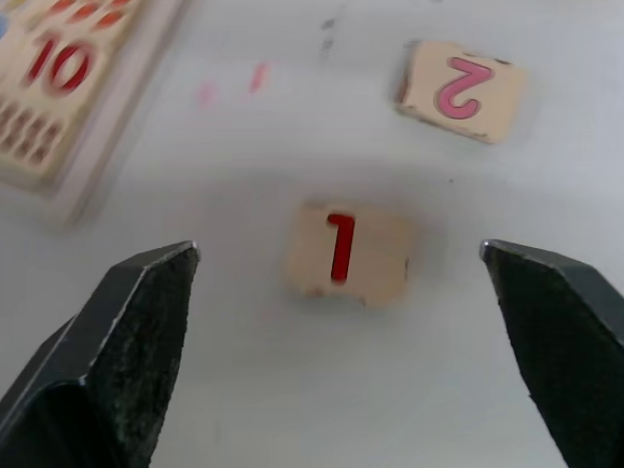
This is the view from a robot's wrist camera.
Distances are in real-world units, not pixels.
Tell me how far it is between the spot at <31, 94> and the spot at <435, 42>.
145 millimetres
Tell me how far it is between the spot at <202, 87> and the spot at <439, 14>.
88 millimetres
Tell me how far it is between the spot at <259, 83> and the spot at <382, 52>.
44 millimetres
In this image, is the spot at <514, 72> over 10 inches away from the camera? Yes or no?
no
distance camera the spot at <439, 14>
148 millimetres
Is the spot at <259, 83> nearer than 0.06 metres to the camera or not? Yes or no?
no
